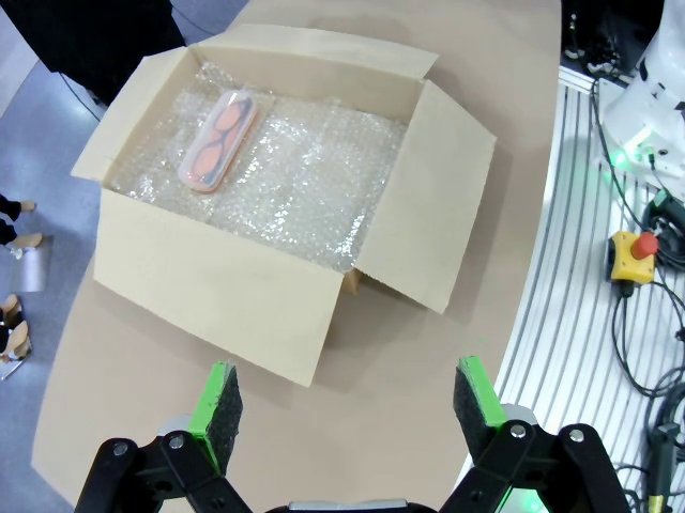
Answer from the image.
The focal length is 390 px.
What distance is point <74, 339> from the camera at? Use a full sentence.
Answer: By my estimate, point <74, 339> is 48 cm from the camera.
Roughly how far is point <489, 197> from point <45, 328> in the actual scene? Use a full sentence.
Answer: Taking depth into account, point <489, 197> and point <45, 328> are 201 cm apart.
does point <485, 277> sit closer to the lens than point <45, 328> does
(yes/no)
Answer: Yes.
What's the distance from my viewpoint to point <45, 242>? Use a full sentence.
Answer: The camera is separated from point <45, 242> by 165 cm.
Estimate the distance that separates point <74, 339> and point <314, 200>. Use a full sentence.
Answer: In the real scene, point <74, 339> and point <314, 200> are separated by 42 cm, point to point.
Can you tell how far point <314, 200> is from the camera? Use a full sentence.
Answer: The distance from the camera to point <314, 200> is 48 cm.
